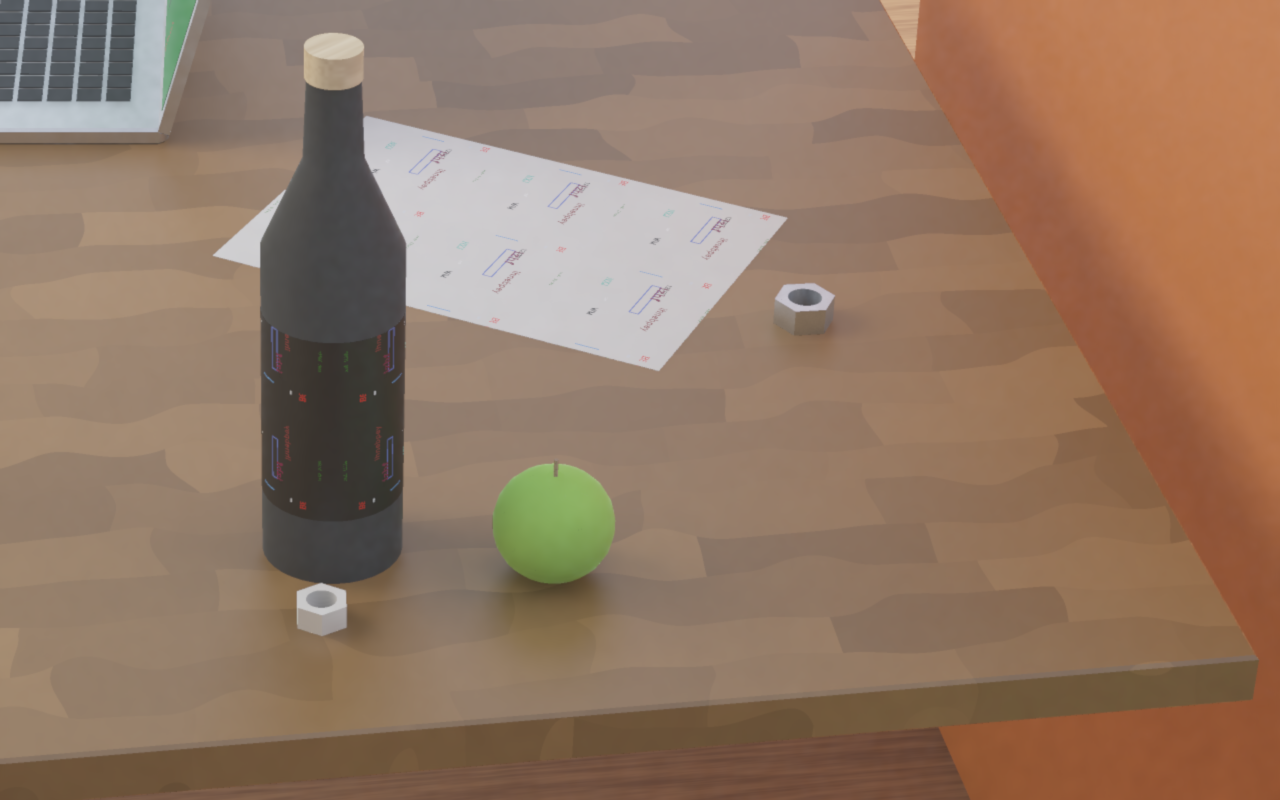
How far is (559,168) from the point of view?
8.041 feet

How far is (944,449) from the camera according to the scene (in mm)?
2182

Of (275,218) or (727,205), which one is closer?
(275,218)

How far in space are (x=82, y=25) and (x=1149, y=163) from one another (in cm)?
72.1

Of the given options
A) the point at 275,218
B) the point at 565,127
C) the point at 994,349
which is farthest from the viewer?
the point at 565,127

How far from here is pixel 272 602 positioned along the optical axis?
2021mm

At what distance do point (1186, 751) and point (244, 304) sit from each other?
674 millimetres

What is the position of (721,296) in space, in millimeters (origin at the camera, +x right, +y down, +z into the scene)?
(50, -63, 2320)

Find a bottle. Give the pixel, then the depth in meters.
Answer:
[332, 344], 1.961 meters

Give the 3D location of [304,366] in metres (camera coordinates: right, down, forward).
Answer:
(-0.173, -0.017, 1.970)

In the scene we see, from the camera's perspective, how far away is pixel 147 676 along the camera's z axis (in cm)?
196.0

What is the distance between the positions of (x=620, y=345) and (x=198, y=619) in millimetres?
371

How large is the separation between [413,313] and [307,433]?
0.306m

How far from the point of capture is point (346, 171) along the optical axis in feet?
6.348

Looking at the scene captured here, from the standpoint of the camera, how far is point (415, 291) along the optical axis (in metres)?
2.308

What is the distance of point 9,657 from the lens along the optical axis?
1969 mm

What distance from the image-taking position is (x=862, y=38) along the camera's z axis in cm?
263.3

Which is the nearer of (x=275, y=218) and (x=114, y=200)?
(x=275, y=218)
